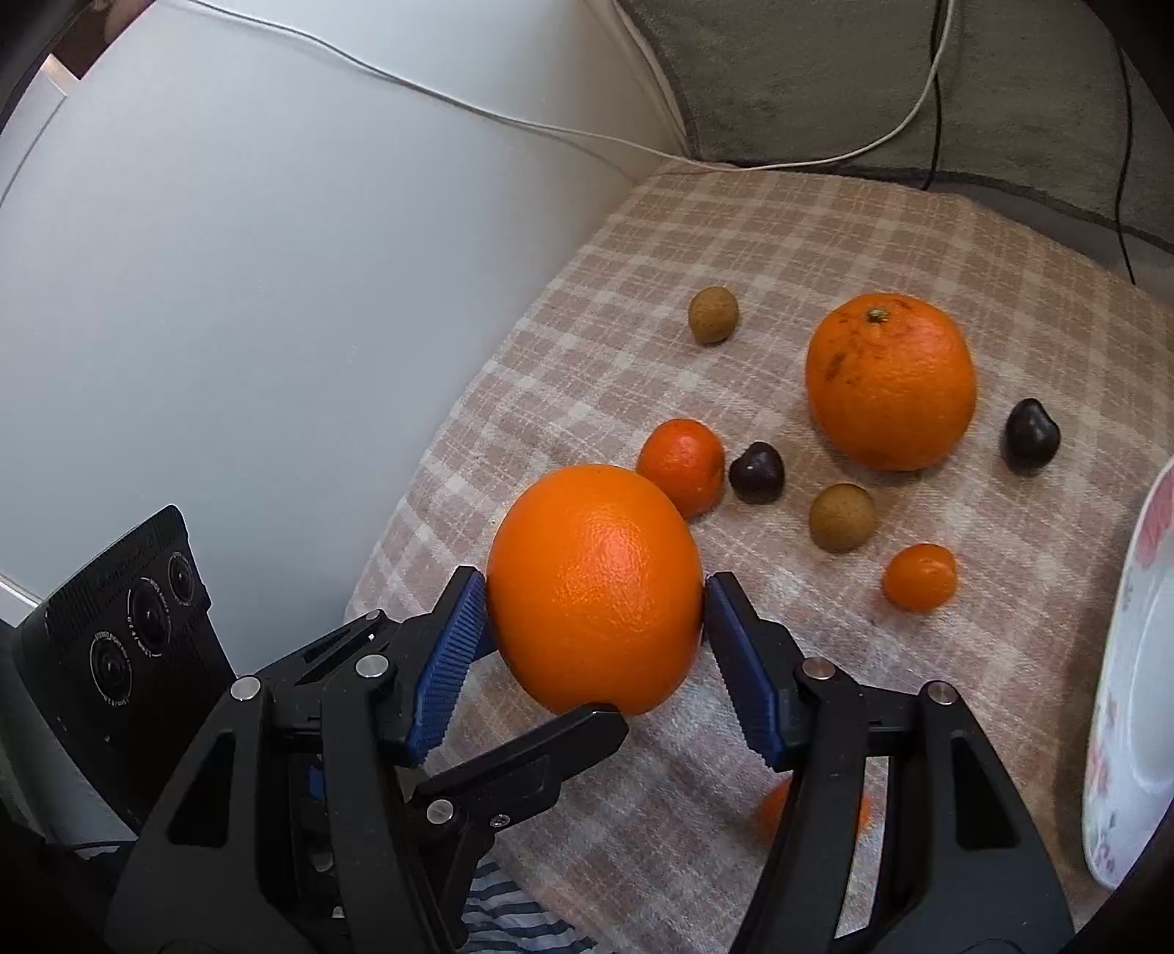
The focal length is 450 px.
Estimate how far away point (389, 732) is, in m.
0.061
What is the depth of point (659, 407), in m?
0.227
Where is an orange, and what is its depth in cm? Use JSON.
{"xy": [593, 574], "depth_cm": 10.2}
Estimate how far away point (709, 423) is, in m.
0.209
